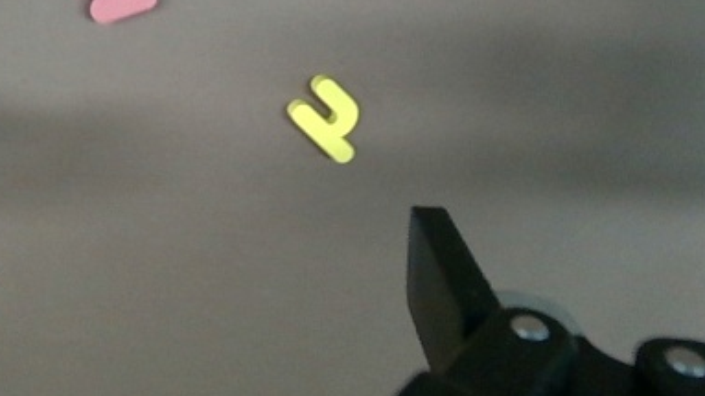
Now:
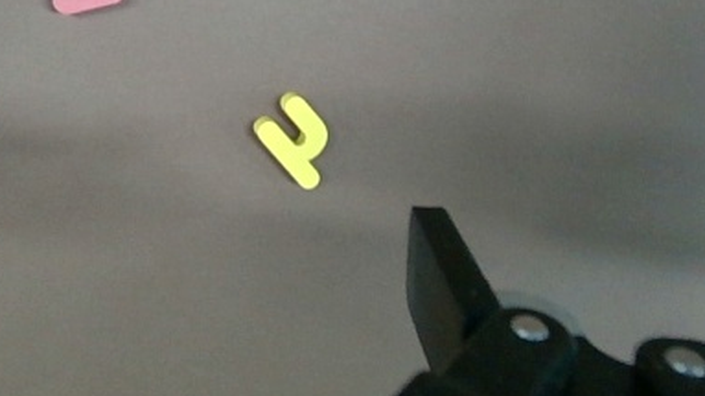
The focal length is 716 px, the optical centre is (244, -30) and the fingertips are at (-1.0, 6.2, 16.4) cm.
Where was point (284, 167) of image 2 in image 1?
[318, 145]
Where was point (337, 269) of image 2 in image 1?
[374, 234]
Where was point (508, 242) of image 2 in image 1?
[531, 196]
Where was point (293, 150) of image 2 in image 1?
[326, 128]
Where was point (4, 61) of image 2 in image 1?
[49, 71]
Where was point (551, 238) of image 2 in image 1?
[570, 189]
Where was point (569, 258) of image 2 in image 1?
[588, 205]
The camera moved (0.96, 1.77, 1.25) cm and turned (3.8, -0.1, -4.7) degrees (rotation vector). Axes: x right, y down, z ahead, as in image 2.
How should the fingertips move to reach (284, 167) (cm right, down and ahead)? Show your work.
Match in image 1: (318, 145)
Lens distortion: small
With the camera's turn undone = (318, 145) rotated by (-3.8, 0.1, 4.7) degrees = (304, 202)
Disparity in y = 202 - 167 = 35 px
Pixels from centre = 202 - (-30) = 232 px
Depth = (focal length × move down - pixels from centre × move ahead) / disparity = (716 × 1.77 - 232 × 1.25) / 35 = (1267.32 - 290) / 35 = 977.32 / 35 = 27.9 cm
Right of the camera = (x - centre x) × depth / focal length = (284 - 244) × 27.9 / 716 = 1.6 cm
Down from the camera = (y - centre y) × depth / focal length = (167 - (-30)) × 27.9 / 716 = 7.7 cm
From the fingertips = (right, down, depth) - fingertips = (1.6, 7.7, 27.9) - (-1.0, 6.2, 16.4) = (2.6, 1.5, 11.5) cm
Would closing now pinch that exact spot? no
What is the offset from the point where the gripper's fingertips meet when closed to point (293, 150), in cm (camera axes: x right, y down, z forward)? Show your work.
Match in image 1: (326, 128)
Lens distortion: small
With the camera's turn undone = (326, 128) rotated by (-3.8, 0.1, 4.7) degrees = (313, 185)
Disparity in y = 185 - 150 = 35 px
Pixels from centre = 185 - (-30) = 215 px
Depth = (focal length × move down - pixels from centre × move ahead) / disparity = (716 × 1.77 - 215 × 1.25) / 35 = (1267.32 - 268.75) / 35 = 998.57 / 35 = 28.5 cm
Right of the camera = (x - centre x) × depth / focal length = (293 - 244) × 28.5 / 716 = 2.0 cm
Down from the camera = (y - centre y) × depth / focal length = (150 - (-30)) × 28.5 / 716 = 7.2 cm
From the fingertips = (right, down, depth) - fingertips = (2.0, 7.2, 28.5) - (-1.0, 6.2, 16.4) = (3.0, 1.0, 12.1) cm
Would closing now pinch that exact spot? no
